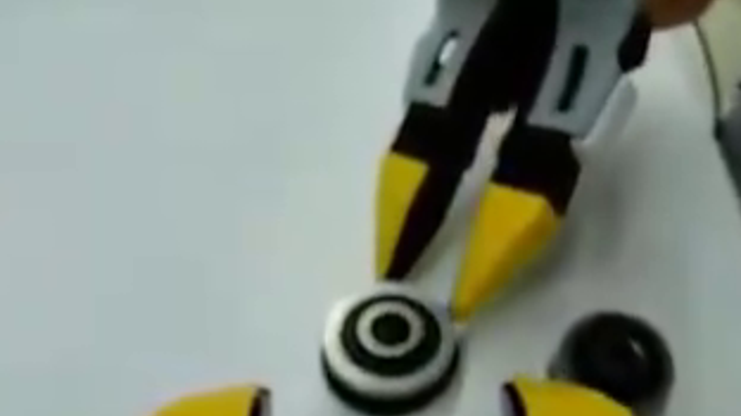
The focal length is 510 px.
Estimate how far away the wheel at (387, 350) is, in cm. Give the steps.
Physical span ~ 4.1 cm
Endpoints: (321, 350), (457, 350)
Span in pixels = 457 - 321 = 136 px
Distance from the camera = focal length * physical span / span in pixels = 510 * 4.1 / 136 = 15.4 cm
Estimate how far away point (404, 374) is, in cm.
13.7
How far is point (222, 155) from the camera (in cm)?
24.3
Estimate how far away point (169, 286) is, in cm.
18.0
